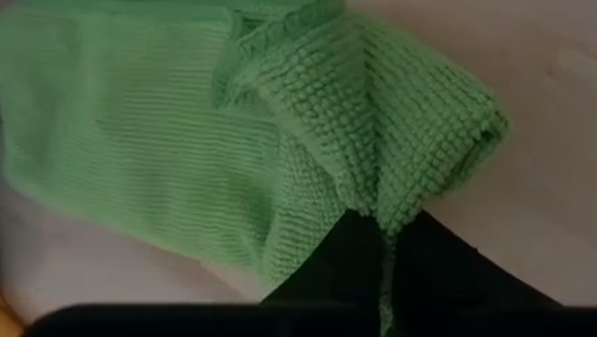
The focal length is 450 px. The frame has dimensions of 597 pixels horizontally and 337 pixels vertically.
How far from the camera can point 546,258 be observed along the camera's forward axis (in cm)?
13.8

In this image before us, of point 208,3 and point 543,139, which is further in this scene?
point 208,3

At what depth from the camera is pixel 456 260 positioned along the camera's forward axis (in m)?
0.07

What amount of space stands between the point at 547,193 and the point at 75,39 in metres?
0.17

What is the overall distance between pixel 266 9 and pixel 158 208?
0.08 metres

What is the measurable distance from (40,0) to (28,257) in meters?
0.15

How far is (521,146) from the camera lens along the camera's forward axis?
5.28 inches

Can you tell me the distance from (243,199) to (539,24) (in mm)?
109

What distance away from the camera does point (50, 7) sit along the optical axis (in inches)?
6.97

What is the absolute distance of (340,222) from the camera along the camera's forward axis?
0.291ft

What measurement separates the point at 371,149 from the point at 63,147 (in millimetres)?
136

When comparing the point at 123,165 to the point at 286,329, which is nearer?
the point at 286,329

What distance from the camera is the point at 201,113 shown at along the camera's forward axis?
6.17 inches

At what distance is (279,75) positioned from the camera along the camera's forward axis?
0.11 metres

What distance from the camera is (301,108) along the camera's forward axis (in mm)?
106

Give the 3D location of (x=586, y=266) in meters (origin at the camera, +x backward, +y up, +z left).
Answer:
(-0.133, -0.031, -0.090)

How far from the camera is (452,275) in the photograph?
0.214 feet

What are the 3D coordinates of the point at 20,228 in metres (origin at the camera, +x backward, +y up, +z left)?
(-0.259, -0.031, 0.149)

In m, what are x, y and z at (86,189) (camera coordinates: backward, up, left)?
(-0.184, -0.008, 0.081)

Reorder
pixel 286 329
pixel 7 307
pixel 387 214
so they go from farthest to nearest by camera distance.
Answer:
1. pixel 7 307
2. pixel 387 214
3. pixel 286 329

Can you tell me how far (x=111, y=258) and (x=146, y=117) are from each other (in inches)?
3.78

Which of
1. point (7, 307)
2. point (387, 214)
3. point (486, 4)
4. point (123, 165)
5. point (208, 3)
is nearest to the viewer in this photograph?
point (387, 214)

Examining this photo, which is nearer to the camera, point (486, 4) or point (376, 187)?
point (376, 187)
